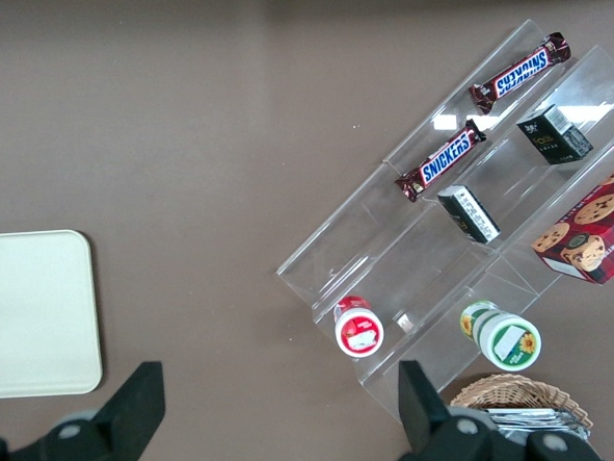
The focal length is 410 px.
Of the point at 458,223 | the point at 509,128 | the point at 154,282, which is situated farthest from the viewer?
the point at 154,282

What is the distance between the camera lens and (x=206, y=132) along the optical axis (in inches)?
24.01

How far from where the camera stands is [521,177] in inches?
23.83

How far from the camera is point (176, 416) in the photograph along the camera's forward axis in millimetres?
648

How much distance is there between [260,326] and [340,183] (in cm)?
24.9

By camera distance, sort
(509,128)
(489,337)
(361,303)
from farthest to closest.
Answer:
(509,128), (361,303), (489,337)

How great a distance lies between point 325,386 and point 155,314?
0.933 feet

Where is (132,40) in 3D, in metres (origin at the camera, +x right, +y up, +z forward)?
(-0.252, 0.275, 0.597)

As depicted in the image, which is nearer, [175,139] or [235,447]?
[175,139]

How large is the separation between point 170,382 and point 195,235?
0.757 ft

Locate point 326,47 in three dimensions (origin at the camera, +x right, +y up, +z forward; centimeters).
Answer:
(2.9, 26.8, 60.0)

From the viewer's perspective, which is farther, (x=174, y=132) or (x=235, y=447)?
(x=235, y=447)

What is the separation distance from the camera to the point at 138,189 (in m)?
0.617

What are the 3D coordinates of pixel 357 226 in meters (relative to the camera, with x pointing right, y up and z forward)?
(0.077, 0.006, 0.624)

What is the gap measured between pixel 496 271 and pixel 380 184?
199 millimetres

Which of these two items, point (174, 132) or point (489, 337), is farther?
point (174, 132)

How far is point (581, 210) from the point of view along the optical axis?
1.476ft

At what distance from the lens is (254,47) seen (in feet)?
1.964

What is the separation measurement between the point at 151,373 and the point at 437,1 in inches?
25.47

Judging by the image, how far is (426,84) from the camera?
0.609m

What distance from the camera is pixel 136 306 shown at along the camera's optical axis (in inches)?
24.94

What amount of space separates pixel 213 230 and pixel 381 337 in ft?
1.035

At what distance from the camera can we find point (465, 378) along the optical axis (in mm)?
644
